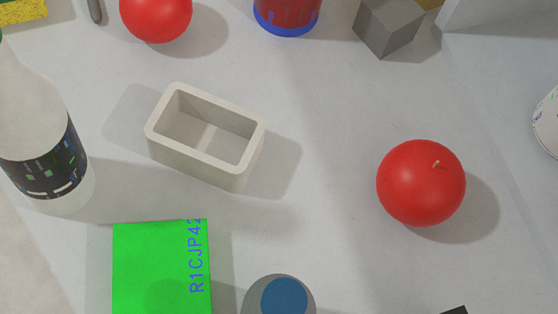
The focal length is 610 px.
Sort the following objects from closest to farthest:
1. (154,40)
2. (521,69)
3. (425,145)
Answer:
(425,145)
(154,40)
(521,69)

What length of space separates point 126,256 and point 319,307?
0.17m

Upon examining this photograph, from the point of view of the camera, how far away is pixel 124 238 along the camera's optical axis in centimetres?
48.8

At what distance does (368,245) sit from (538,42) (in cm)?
29.0

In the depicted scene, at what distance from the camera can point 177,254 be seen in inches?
19.18

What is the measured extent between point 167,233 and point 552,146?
0.36 meters

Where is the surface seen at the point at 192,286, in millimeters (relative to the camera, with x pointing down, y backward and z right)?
(102, -478, -68)

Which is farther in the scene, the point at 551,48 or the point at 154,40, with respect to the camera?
the point at 551,48

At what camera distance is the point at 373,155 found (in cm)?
57.3

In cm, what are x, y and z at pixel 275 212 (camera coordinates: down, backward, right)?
(4.9, -53.9, -0.3)

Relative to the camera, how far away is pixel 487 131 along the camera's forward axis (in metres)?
0.58

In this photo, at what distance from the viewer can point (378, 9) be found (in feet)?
1.93

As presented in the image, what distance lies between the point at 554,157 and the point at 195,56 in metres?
0.36

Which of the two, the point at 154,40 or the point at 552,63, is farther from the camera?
the point at 552,63

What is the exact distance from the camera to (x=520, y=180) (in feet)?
1.83

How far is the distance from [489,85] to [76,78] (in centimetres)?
40.1

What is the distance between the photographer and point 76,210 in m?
0.52

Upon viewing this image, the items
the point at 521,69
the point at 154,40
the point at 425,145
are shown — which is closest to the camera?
the point at 425,145

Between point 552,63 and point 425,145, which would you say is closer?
point 425,145

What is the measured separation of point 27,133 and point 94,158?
15.3 cm

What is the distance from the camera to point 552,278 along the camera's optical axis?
538mm

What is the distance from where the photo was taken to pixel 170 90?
529mm

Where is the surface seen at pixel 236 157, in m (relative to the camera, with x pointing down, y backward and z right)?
(0.000, -0.554, -0.039)
